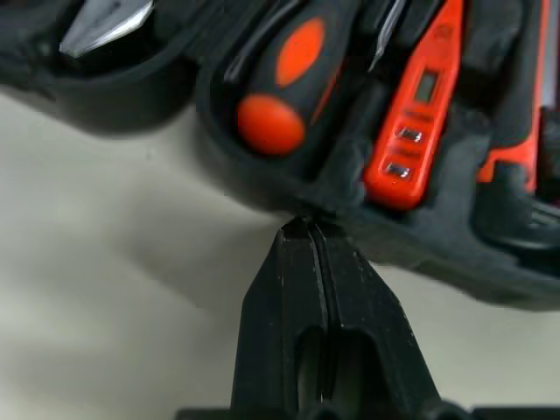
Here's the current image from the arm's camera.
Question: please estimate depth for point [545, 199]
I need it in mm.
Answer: Its depth is about 114 mm.

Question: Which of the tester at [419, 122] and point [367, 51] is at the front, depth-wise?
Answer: Going with the tester at [419, 122].

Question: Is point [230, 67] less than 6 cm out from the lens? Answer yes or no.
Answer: No

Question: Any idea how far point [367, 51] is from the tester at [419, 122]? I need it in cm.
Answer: That's roughly 4.0 cm.

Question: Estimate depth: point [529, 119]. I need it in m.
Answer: Somewhere near 0.110 m.

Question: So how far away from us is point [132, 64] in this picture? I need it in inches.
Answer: Approximately 4.5 in.

